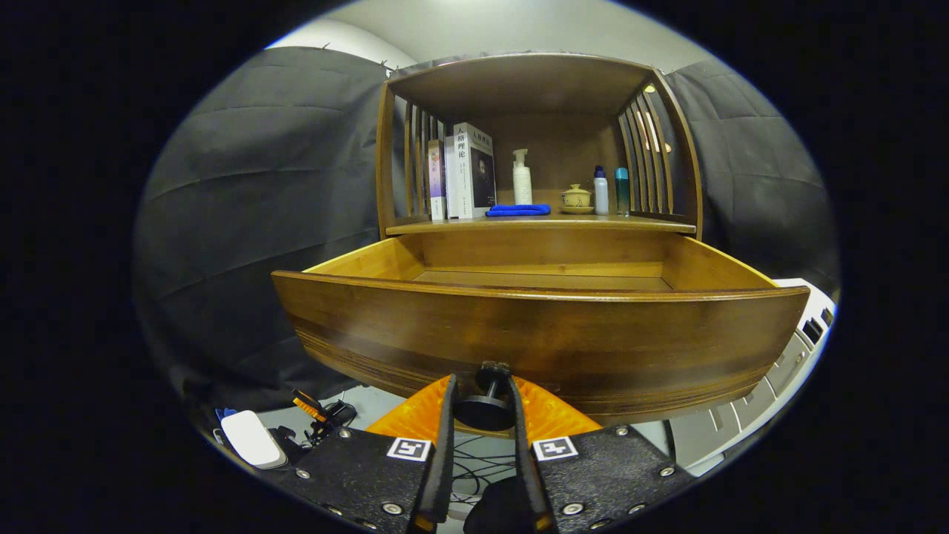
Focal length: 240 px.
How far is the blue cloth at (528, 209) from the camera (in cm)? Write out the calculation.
Real span ≈ 14.4 cm
Opposite edges: (488, 211), (551, 209)
Span in the image = √((551 − 488)² + (211 − 209)²) = 63 px
Depth = focal length × real span ÷ span in the image = 240 × 14.4 ÷ 63 = 54.9 cm
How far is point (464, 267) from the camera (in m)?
0.490
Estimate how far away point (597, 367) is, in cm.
12.9
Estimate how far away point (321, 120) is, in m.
0.659
